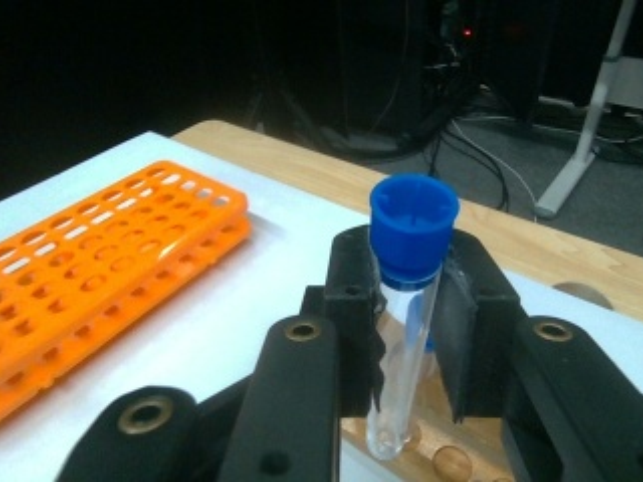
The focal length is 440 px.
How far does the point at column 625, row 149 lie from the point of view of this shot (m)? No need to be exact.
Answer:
approx. 1.6 metres
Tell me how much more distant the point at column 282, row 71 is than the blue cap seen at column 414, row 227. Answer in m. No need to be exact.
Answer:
approx. 1.5 metres
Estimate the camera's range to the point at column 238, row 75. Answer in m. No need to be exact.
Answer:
approx. 1.6 metres
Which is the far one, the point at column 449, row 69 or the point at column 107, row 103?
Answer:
the point at column 449, row 69
